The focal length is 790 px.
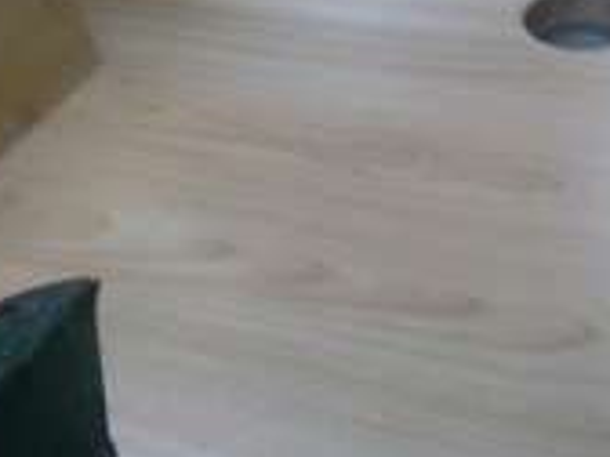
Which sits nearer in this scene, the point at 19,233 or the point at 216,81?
the point at 19,233

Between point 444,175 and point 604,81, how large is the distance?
7.9 cm

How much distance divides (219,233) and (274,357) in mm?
58

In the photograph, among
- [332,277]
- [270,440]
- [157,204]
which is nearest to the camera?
[270,440]

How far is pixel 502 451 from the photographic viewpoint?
0.196m

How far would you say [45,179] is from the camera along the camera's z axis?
0.306 m

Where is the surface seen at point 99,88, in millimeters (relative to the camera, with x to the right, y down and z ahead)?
(-86, -59, 345)

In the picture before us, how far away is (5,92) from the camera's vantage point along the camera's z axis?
0.316 metres

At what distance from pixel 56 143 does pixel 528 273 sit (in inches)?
7.61

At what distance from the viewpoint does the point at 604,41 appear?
324mm

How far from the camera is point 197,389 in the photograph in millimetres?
226

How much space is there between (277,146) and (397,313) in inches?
3.67

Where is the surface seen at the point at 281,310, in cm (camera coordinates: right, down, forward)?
(-0.7, 2.5, 24.1)

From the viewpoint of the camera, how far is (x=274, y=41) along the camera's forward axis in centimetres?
35.0

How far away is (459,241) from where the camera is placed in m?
0.249

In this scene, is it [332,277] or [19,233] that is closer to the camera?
[332,277]

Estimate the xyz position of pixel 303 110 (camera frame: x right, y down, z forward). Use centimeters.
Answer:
(0.0, -4.6, 31.1)

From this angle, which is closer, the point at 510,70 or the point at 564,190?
the point at 564,190

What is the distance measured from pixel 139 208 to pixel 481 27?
0.530ft

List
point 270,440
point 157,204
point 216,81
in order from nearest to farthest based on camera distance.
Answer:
1. point 270,440
2. point 157,204
3. point 216,81

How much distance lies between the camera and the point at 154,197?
11.37 inches

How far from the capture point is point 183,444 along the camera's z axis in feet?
0.700

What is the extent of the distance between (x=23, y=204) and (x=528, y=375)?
191 millimetres
